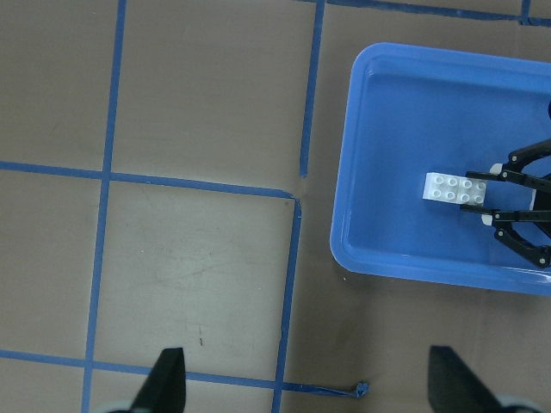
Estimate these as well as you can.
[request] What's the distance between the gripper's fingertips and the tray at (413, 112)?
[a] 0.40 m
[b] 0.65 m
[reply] [a] 0.40 m
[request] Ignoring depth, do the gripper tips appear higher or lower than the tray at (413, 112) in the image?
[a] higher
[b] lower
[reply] [b] lower
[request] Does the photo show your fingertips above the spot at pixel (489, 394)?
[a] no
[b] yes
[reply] [b] yes
